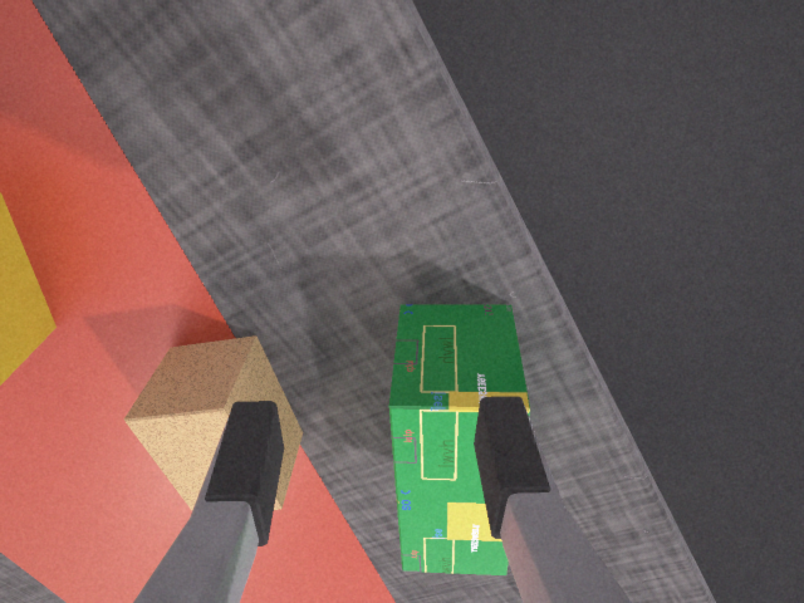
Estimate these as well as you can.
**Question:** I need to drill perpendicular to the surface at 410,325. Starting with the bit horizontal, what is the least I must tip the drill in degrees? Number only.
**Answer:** 0

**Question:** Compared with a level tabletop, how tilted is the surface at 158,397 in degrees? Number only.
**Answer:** 90

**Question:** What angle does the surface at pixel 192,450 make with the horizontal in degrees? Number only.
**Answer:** 0

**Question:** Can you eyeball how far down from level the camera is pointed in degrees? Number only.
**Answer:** 54

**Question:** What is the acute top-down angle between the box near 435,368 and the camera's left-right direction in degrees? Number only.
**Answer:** 88

